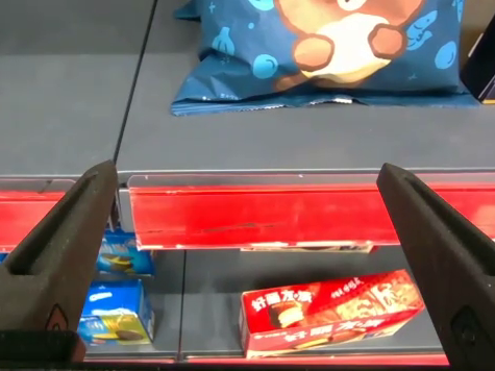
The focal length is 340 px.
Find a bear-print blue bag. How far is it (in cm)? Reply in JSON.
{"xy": [321, 48], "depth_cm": 19.4}
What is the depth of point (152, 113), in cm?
23.2
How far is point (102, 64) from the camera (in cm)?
27.0
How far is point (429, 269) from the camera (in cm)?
9.2
